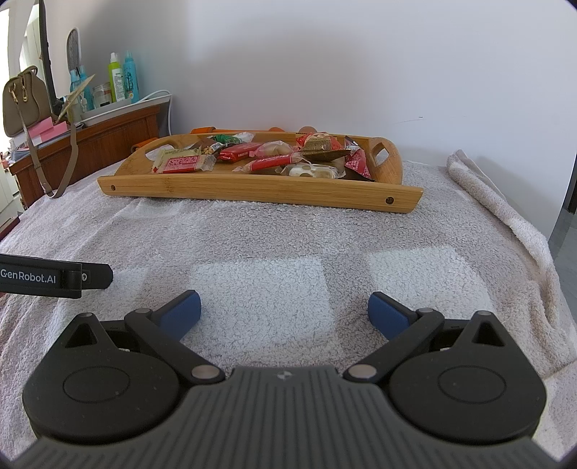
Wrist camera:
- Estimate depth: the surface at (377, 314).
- ~12.3 centimeters
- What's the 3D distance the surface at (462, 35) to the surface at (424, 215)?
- ~37.1 centimeters
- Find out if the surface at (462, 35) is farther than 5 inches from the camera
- yes
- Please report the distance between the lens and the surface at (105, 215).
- ~26.5 centimeters
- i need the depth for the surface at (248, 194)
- ~25.8 centimeters
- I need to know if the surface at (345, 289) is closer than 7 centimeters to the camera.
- no
